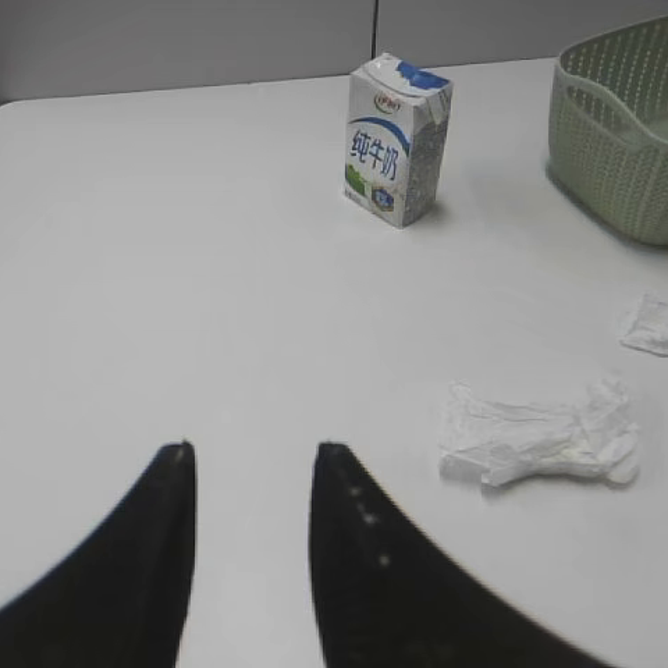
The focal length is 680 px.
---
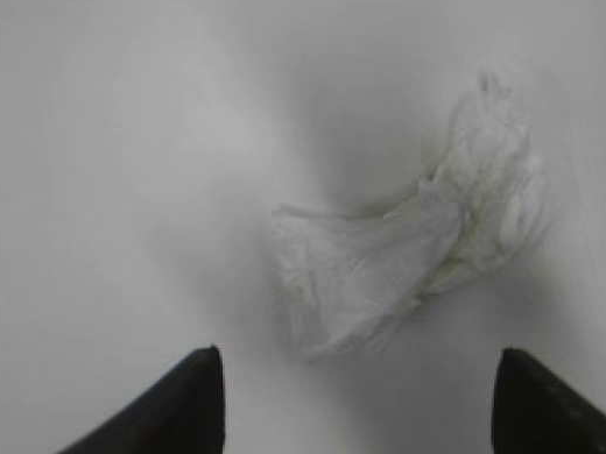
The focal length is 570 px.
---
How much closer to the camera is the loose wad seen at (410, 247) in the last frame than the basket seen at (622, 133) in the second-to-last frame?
0.242 metres
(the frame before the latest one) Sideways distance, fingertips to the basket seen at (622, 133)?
0.242 metres to the right
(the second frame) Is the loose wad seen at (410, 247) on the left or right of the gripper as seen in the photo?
right
